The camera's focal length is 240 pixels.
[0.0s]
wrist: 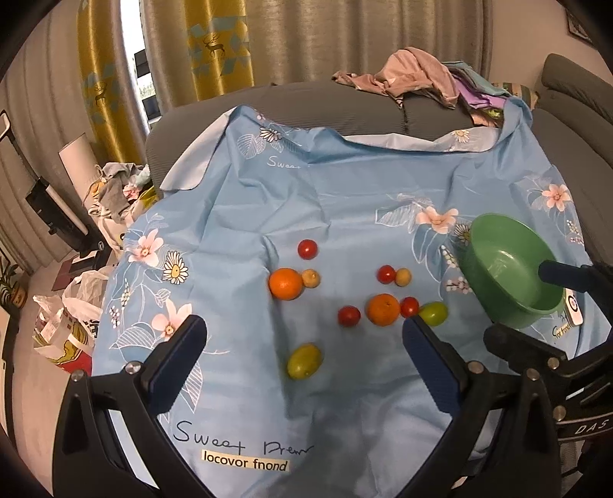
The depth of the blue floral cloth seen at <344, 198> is 46.4 centimeters.
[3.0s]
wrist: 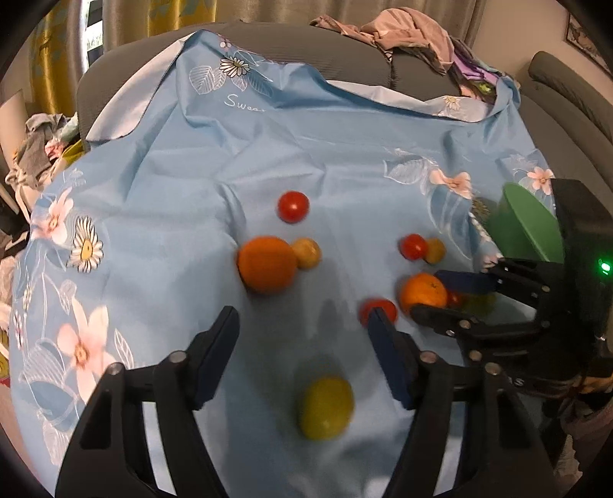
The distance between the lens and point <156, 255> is 17.1 centimeters.
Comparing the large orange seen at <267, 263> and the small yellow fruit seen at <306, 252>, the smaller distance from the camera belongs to the large orange.
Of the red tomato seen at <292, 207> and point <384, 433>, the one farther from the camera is the red tomato seen at <292, 207>.
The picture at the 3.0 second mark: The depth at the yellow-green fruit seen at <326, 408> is 11.3 centimeters.
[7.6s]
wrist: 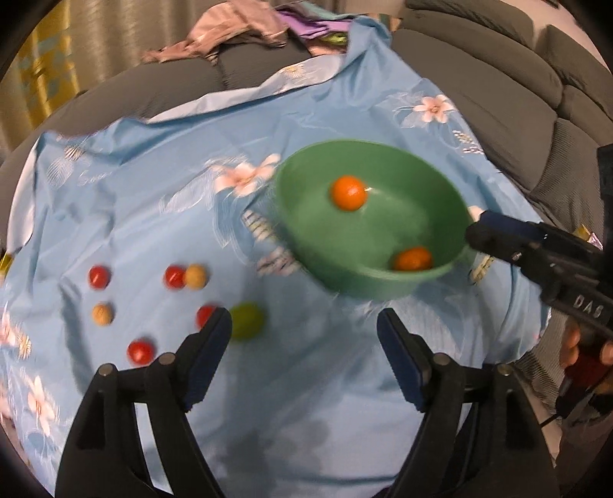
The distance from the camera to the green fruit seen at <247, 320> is 18.7 centimeters.
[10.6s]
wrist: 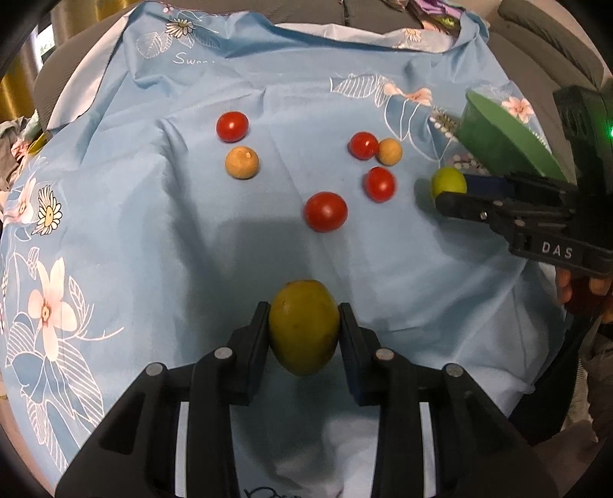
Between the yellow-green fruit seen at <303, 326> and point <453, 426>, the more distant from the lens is the yellow-green fruit seen at <303, 326>.
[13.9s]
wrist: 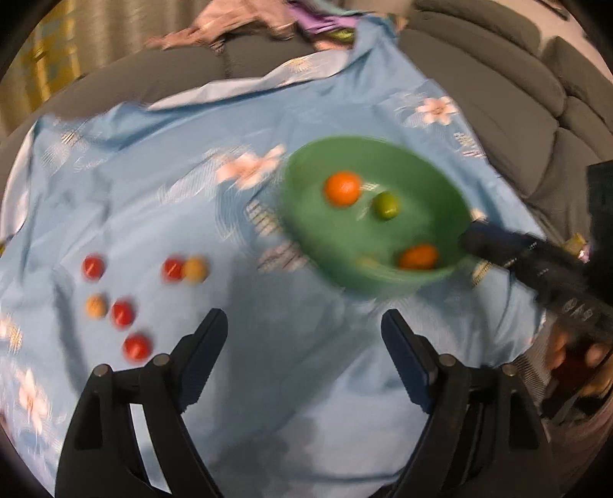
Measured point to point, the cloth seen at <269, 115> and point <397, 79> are 43.2 centimeters apart.
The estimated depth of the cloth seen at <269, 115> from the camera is 42.2 centimeters.
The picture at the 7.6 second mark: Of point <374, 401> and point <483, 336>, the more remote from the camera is point <483, 336>.
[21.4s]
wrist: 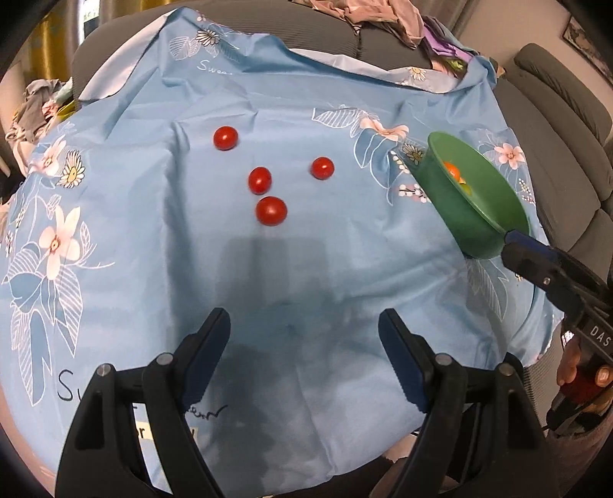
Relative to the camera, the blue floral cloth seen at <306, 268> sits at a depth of 20.8 centimeters.
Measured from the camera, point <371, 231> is 24.5 centimeters away.
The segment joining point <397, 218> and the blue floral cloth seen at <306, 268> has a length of 12.4 centimeters.
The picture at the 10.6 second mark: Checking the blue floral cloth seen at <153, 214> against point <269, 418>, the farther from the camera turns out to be the blue floral cloth seen at <153, 214>.
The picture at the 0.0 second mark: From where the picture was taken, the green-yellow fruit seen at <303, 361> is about 23.7 centimeters away.
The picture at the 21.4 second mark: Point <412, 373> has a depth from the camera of 7.0 centimeters.
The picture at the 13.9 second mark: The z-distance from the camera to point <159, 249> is 23.7 centimeters.
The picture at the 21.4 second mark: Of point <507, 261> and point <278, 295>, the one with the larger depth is point <278, 295>.
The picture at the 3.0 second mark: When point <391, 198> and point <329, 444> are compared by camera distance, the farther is point <391, 198>.
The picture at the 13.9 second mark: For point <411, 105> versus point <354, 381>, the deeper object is point <411, 105>.
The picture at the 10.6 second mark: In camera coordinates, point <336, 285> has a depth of 14.6 centimeters.
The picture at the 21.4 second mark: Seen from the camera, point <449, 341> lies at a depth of 19.5 centimeters.
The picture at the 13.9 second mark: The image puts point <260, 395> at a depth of 15.8 centimeters.
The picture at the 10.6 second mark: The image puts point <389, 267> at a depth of 15.6 centimeters.
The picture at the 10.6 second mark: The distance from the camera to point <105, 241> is 13.5 centimeters.
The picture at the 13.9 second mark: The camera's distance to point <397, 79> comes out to 52.7 centimeters.
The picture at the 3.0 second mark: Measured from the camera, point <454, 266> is 22.7 centimeters away.
